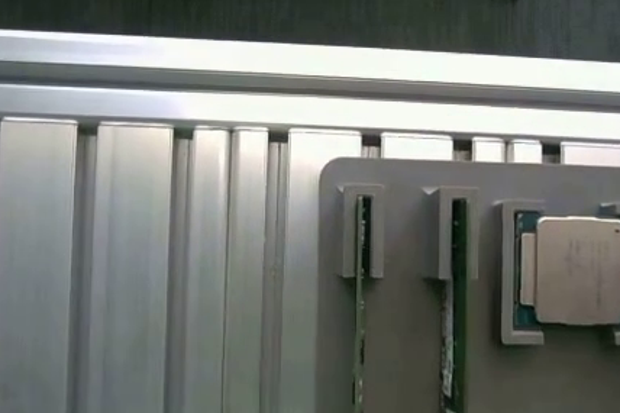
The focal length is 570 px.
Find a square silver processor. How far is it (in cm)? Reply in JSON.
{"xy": [581, 251], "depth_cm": 22.8}
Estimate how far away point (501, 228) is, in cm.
23.2
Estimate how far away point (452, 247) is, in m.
0.22
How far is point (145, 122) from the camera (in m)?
0.24
